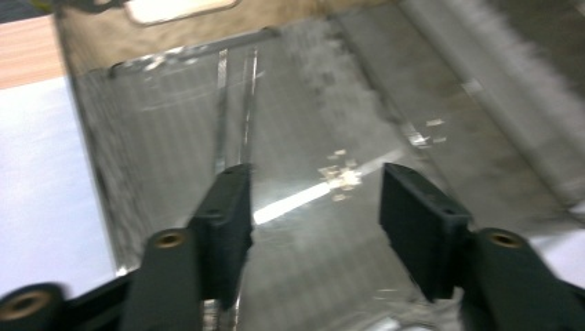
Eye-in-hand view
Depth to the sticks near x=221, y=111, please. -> About 0.237 metres
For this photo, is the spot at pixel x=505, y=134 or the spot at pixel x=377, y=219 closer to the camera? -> The spot at pixel x=377, y=219
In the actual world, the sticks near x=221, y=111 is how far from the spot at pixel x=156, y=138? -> About 0.053 metres
